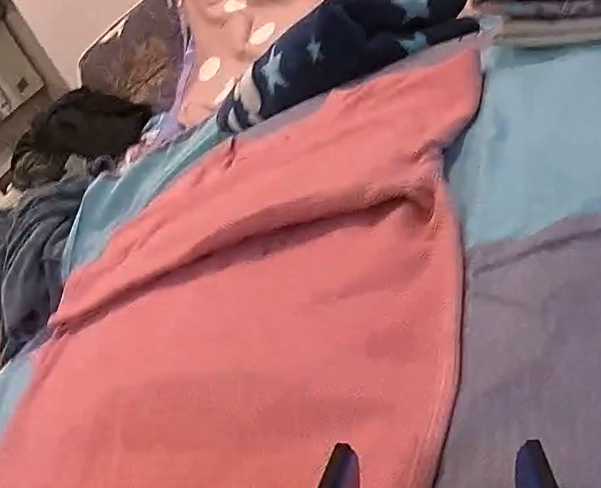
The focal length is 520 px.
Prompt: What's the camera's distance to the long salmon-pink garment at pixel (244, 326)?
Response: approx. 24.4 centimetres

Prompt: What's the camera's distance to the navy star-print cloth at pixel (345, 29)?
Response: approx. 48.6 centimetres

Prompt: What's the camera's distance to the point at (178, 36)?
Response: approx. 138.4 centimetres

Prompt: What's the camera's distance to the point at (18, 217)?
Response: approx. 111.3 centimetres

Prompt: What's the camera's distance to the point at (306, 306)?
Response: approx. 22.6 centimetres

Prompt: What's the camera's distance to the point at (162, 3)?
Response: approx. 141.3 centimetres

